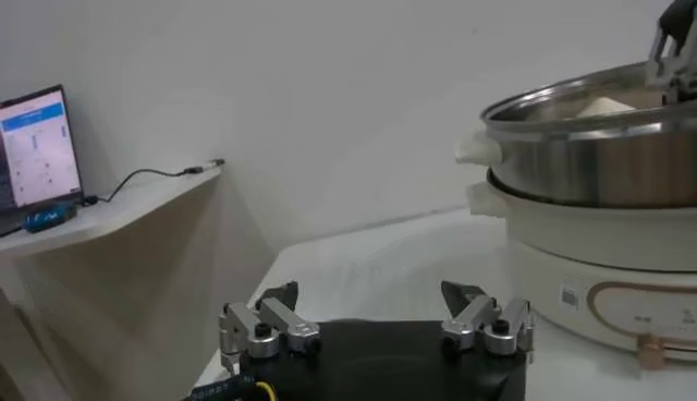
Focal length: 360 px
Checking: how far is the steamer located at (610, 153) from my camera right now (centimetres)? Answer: ~25.5 cm.
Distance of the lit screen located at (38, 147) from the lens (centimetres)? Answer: ~72.4 cm.
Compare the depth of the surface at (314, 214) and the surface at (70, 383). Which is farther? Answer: The surface at (70, 383).
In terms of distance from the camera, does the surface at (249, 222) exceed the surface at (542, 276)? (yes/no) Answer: Yes.
